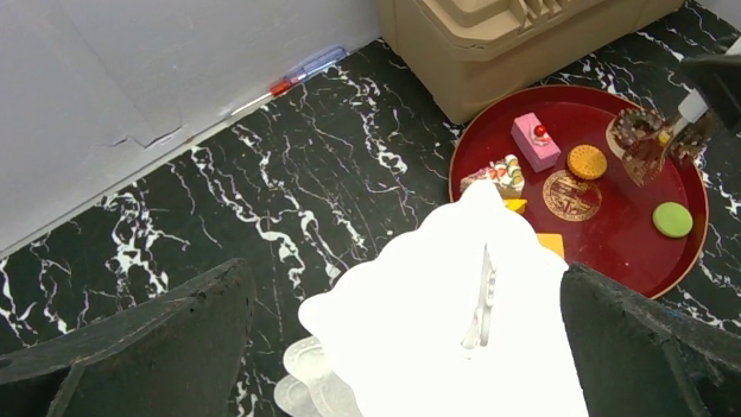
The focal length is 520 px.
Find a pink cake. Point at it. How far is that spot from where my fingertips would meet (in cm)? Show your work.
Where the fingertips would meet: pixel (405, 268), depth ≈ 14.9 cm
Pink cake: pixel (539, 149), depth ≈ 61.5 cm
Ahead = object depth - fingertip depth = 61.5 - 14.9 = 46.6 cm
Right of the fingertips ≈ 15.4 cm
Down from the fingertips ≈ -8.7 cm
Straight-line distance = √(ahead² + right² + down²) = √(46.6² + 15.4² + (-8.7)²) = 49.8 cm
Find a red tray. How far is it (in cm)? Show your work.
Pixel: (599, 210)
Edges: (477, 116), (704, 237)
Span in pixels = √((704 - 477)² + (237 - 116)²) = 257 px
True span ≈ 30.2 cm
Depth = focal length · true span / span in pixels = 520 · 30.2 / 257 = 61.1 cm
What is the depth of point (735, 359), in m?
0.08
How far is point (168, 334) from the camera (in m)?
0.10
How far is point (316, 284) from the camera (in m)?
0.58
